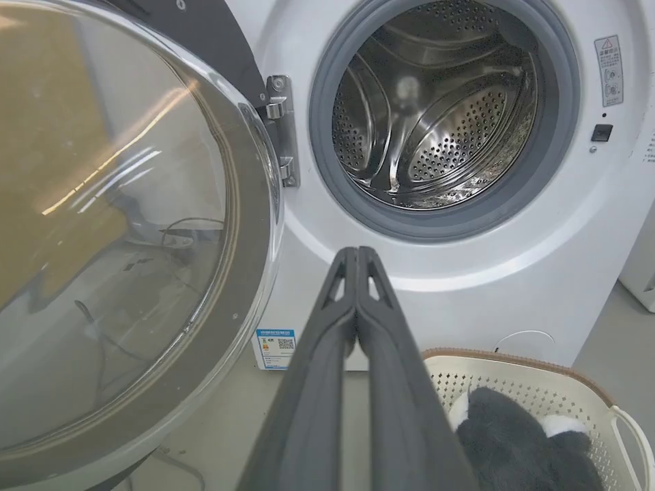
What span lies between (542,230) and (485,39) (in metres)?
0.397

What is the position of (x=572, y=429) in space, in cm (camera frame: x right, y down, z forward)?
(35.0, 26.6, 43.6)

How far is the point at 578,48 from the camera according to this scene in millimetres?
336

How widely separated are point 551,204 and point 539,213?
0.020 meters

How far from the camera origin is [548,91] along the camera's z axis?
1.234ft

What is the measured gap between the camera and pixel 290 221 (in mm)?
486

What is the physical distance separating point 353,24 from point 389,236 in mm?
278

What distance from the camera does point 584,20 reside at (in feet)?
1.051

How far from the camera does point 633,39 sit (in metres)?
0.317

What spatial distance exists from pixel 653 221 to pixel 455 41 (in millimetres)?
635

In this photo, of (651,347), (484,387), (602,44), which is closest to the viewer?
(602,44)

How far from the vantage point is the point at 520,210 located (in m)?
0.450

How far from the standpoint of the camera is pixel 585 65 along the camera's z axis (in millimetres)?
344

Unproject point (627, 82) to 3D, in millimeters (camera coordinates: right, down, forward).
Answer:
(357, -195, 343)

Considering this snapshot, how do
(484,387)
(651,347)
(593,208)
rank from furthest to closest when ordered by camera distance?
(651,347) > (484,387) > (593,208)

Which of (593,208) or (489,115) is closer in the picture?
(593,208)

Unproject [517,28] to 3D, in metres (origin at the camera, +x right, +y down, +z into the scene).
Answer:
(0.221, -0.255, 0.355)

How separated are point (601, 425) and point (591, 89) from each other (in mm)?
453

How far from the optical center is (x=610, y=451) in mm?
393

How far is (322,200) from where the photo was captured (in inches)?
18.74

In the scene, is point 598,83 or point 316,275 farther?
point 316,275

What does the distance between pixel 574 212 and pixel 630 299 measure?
57.6 centimetres

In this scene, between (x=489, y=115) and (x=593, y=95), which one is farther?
(x=489, y=115)
